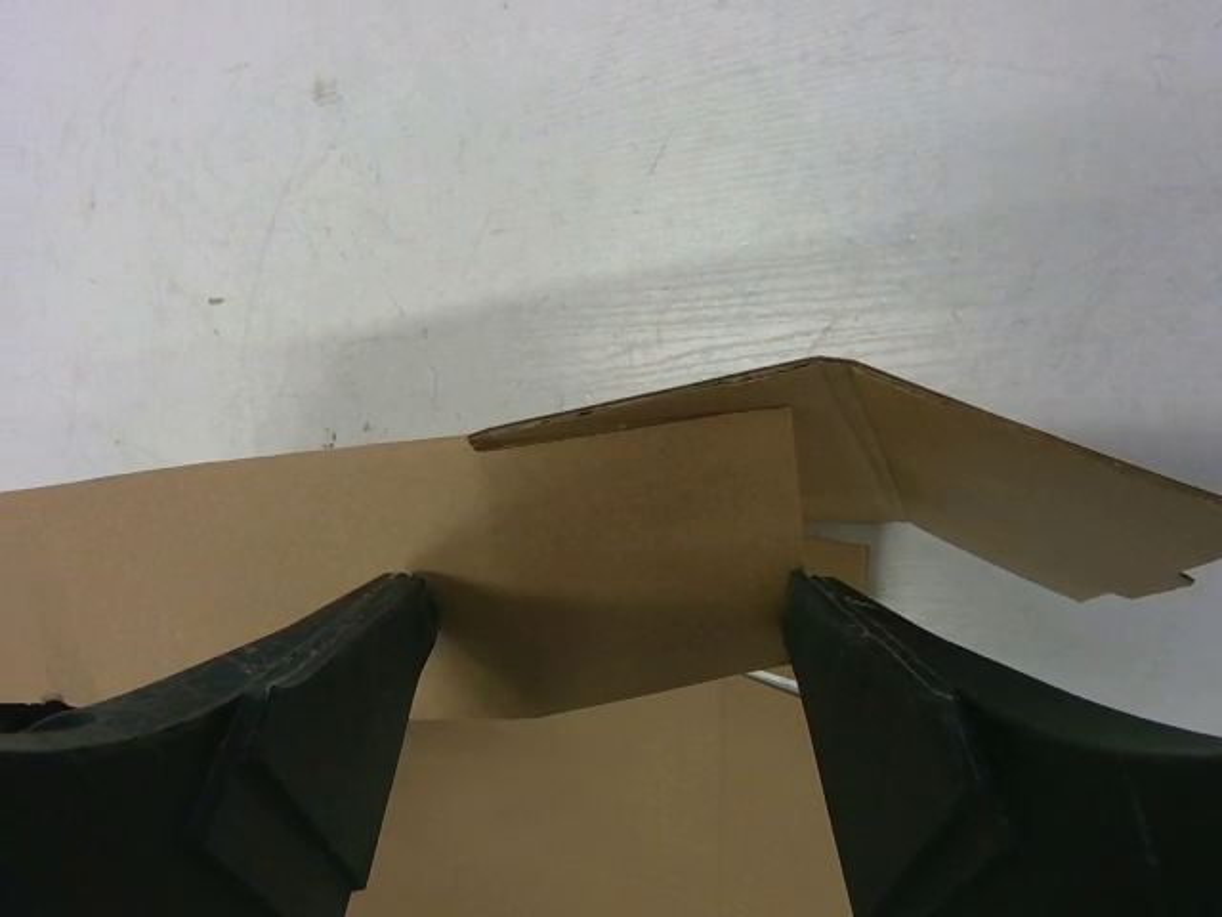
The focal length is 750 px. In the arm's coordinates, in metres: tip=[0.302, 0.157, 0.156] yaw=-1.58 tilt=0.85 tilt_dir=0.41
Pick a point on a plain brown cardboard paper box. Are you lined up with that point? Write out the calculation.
Plain brown cardboard paper box: at (608, 568)
Where the gripper would land if lowered vertically: (594, 549)
Error right in the picture ≈ 0.003 m
Error up in the picture ≈ -0.004 m
Picture right, in the arm's axes = (cos(yaw), sin(yaw)) = (cos(-1.58), sin(-1.58)) = (-0.009, -1.000)
Picture up, in the arm's axes = (-sin(yaw), cos(yaw)) = (1.000, -0.009)
Move = error right × picture right + error up × picture up = 0.003 × (-0.009, -1.000) + (-0.004) × (1.000, -0.009) = (-0.004, -0.003) m
Target = tip + move = (0.302, 0.157) + (-0.004, -0.003) = (0.298, 0.154) m
Distance to move = √((-0.004)² + (-0.003)²) = 0.005 m
Lined up (within 0.02 m)? 0.005 < 0.02, so yes
